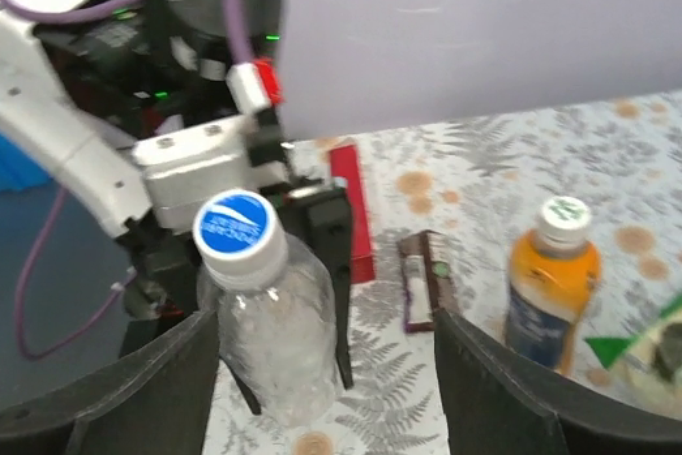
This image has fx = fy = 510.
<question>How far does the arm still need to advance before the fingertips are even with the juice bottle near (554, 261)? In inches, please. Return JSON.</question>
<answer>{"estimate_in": 5.3}</answer>
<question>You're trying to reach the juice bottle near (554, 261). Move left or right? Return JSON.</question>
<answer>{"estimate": "right"}</answer>
